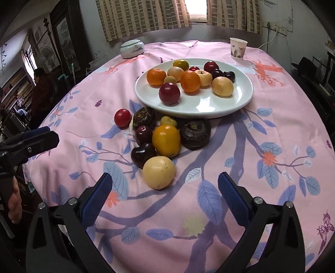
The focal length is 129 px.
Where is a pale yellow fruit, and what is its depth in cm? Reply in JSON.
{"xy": [159, 172], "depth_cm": 13.3}
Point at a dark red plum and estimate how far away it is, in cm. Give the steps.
Pixel: (169, 93)
Edges: (159, 94), (180, 92)
Span in the image = √((180 − 159)² + (94 − 92)²) = 21 px
True span ≈ 3.8 cm
Depth = focal length × true span ÷ span in the image = 129 × 3.8 ÷ 21 = 23.3 cm
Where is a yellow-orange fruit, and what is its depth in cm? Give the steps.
Pixel: (166, 140)
Edges: (151, 140), (180, 140)
Span in the image = 180 − 151 = 29 px
True span ≈ 3.7 cm
Depth = focal length × true span ÷ span in the image = 129 × 3.7 ÷ 29 = 16.5 cm
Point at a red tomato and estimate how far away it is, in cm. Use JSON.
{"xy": [122, 117], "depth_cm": 21.3}
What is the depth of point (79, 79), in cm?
133.5
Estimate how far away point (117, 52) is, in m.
1.212
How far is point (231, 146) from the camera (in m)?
0.167
